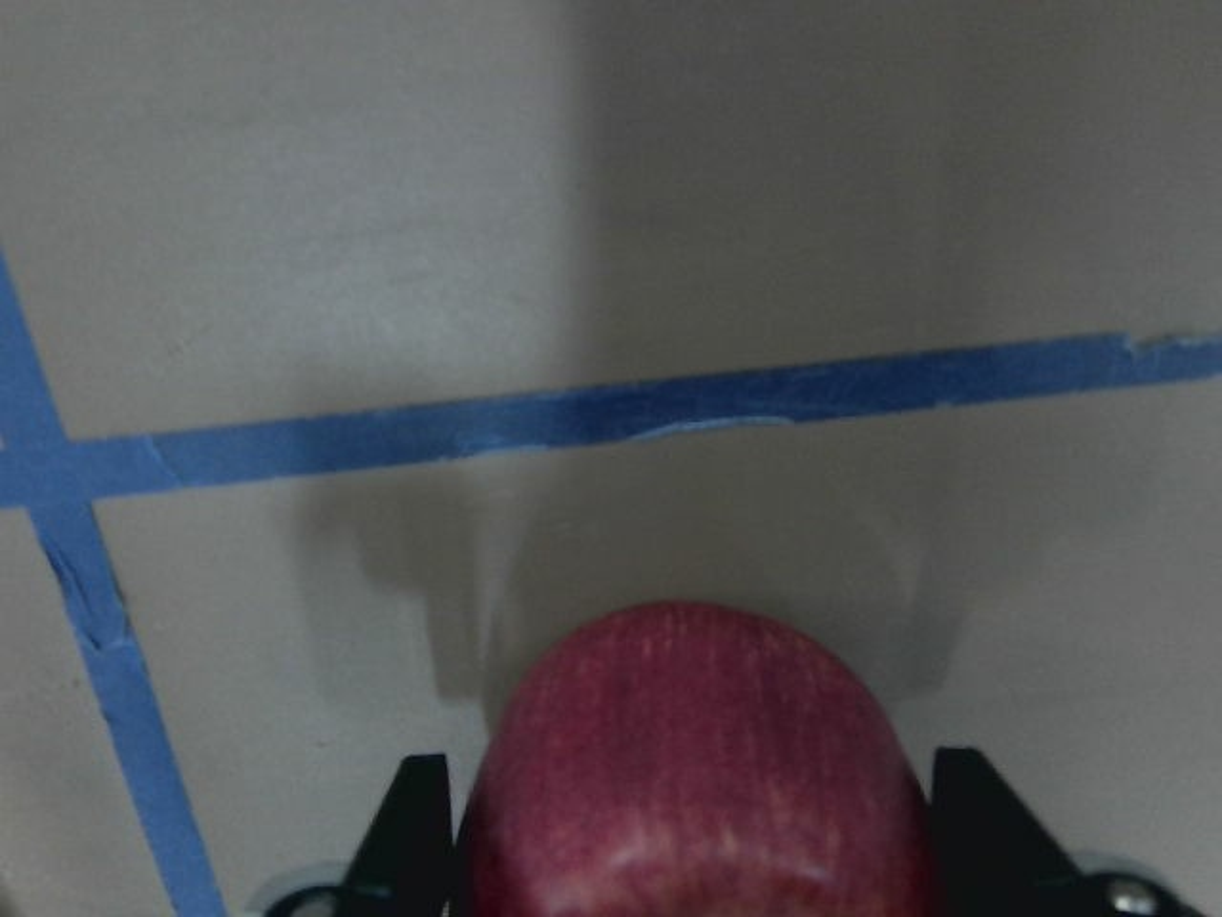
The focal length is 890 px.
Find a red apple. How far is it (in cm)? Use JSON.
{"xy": [690, 763], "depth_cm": 11.7}
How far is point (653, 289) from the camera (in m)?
0.135
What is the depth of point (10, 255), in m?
0.126
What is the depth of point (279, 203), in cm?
12.7
